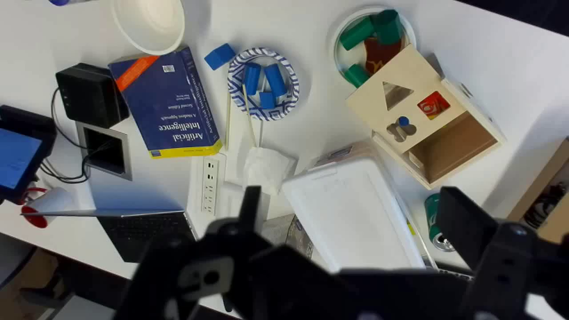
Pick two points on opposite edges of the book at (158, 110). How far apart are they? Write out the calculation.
Physical size: about 18.5 cm
Edge pixels: (133, 119), (205, 94)
Size in pixels = sqrt((205 - 133)^2 + (119 - 94)^2) = 76 px
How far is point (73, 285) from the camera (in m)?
3.112
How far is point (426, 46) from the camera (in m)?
0.563
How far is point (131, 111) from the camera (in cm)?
75.9
